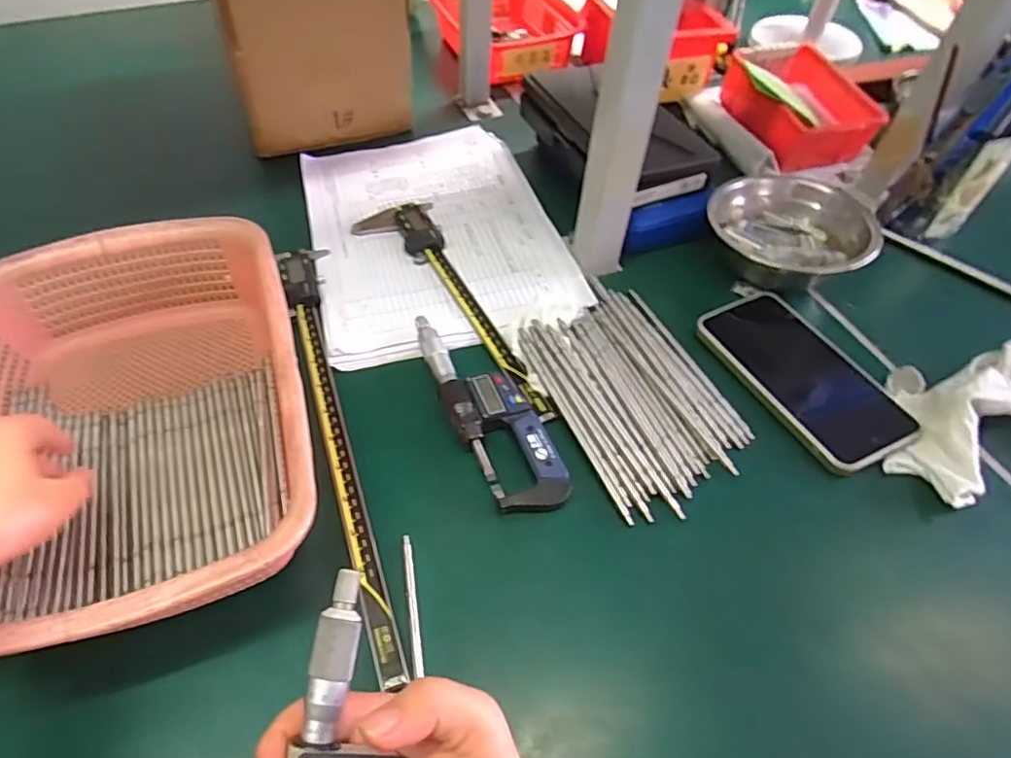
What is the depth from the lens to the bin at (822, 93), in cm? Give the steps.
Opposite edges: (733, 52), (853, 160)
True size across the view: about 16.6 cm
Apparent size = sqrt((853 - 733)^2 + (160 - 52)^2) = 161 px
Focal length: about 600 px
Distance = focal length * true size / apparent size = 600 * 16.6 / 161 = 61.9 cm
